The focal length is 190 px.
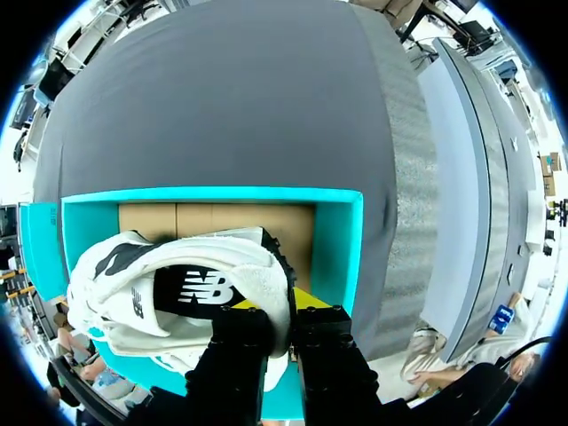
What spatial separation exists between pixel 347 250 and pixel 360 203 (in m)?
0.037

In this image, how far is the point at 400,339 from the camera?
0.285 meters

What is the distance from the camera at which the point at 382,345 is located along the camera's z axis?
284mm

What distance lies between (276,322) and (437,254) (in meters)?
0.375

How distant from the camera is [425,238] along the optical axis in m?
0.275

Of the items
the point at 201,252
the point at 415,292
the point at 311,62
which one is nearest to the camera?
the point at 201,252

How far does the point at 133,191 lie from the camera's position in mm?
122

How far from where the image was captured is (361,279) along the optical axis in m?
0.272

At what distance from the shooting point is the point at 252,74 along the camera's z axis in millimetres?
252

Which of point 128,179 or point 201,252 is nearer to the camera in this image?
point 201,252

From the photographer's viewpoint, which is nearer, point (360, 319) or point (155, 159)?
point (155, 159)

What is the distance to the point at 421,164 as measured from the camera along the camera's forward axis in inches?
10.52

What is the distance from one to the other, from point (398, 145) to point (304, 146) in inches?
6.70

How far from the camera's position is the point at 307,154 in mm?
260

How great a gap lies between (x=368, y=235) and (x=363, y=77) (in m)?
0.293

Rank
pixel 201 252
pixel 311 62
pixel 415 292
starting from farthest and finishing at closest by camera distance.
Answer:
pixel 415 292, pixel 311 62, pixel 201 252

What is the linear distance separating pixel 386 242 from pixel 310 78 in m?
0.305

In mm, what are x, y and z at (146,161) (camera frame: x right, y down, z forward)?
(-237, -97, 254)

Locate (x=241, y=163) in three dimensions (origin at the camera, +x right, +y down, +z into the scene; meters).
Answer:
(-0.059, -0.078, 0.259)

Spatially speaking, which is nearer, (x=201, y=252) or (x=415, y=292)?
(x=201, y=252)

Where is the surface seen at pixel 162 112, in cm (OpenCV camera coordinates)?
(-21.9, -19.2, 25.0)

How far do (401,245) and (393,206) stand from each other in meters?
0.071

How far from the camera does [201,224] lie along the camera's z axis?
25.7cm
